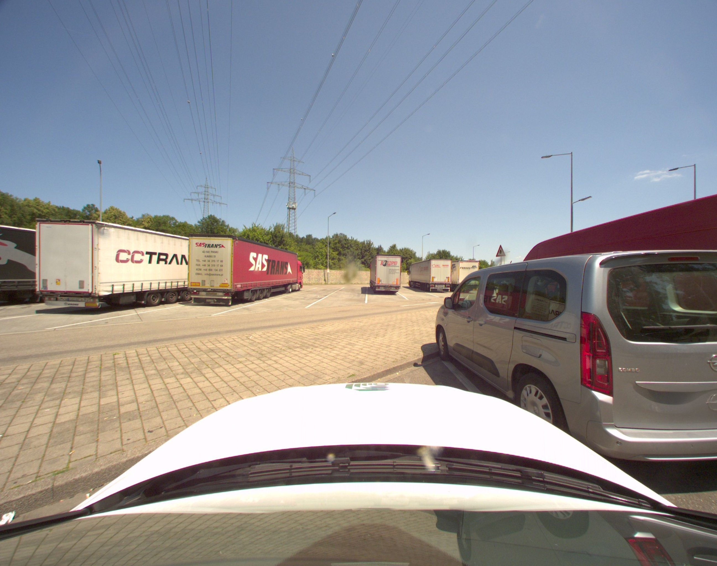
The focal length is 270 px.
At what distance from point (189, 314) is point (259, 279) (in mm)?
6691

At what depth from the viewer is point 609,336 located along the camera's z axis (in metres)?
2.02

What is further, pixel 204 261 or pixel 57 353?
pixel 204 261

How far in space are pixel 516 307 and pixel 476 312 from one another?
0.94 metres

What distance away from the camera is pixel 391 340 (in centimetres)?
637

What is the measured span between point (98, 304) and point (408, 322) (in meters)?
13.3

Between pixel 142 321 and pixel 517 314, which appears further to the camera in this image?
pixel 142 321

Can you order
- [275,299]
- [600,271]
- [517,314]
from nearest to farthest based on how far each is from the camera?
[600,271], [517,314], [275,299]

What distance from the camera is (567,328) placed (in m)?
2.15

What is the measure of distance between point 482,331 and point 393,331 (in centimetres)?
411

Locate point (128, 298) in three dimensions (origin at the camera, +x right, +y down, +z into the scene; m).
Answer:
(-11.50, 0.80, 13.11)

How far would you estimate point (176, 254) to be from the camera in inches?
637

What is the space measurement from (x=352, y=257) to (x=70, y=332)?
4981 centimetres

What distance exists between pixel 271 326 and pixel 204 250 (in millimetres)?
9174

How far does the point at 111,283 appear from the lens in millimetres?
12193

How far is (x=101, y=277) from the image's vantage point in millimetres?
11681

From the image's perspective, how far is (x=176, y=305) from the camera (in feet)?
50.9

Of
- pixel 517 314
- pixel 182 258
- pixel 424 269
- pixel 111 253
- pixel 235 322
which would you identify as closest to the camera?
pixel 517 314

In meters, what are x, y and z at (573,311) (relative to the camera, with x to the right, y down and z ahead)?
(1.67, 0.24, 2.13)

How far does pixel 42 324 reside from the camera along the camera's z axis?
31.7 feet

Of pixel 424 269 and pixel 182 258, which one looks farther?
pixel 424 269

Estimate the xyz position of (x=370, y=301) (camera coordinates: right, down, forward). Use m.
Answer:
(0.52, 1.49, 20.13)

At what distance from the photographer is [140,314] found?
12.2m
